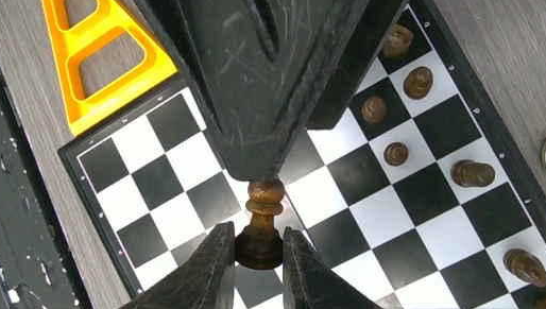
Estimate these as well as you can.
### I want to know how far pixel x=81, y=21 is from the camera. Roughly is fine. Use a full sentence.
From the lens, pixel x=81, y=21 is about 35 cm away.

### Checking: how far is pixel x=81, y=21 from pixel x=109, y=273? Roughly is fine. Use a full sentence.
From pixel x=81, y=21 to pixel x=109, y=273 it is 19 cm.

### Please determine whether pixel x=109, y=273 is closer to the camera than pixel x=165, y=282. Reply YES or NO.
NO

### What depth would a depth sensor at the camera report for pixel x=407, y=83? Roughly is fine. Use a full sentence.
In this image, the depth of pixel x=407, y=83 is roughly 29 cm.

